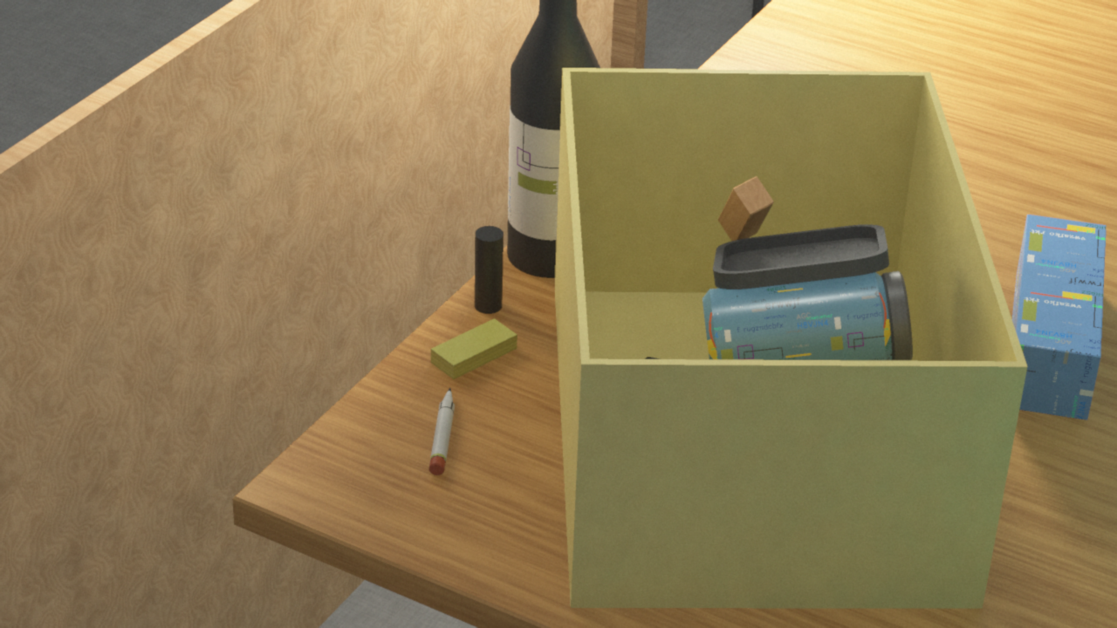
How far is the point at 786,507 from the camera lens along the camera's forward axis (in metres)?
1.594

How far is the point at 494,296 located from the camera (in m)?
1.928

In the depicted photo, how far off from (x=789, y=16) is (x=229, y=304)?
66.0 cm

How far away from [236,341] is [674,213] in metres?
0.565

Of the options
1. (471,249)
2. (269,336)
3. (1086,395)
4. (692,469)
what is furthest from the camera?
(471,249)

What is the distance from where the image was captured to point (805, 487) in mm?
1584

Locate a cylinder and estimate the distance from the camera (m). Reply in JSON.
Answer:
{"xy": [489, 269], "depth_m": 1.911}

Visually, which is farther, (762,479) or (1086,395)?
(1086,395)

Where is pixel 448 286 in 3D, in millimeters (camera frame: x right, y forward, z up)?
(-129, 2665, 32)

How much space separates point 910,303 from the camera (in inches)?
74.80

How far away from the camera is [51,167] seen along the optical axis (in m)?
1.924

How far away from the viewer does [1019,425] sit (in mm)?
1834

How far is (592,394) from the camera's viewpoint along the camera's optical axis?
1531 mm

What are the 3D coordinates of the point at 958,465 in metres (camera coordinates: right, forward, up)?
(0.277, 1.577, -0.105)

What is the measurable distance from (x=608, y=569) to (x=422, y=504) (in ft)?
0.592

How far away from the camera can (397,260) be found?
99.67 inches

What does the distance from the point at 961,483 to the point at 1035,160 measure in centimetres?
66.2

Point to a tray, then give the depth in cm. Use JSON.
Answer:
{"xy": [800, 256], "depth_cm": 170.9}

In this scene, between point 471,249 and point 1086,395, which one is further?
point 471,249
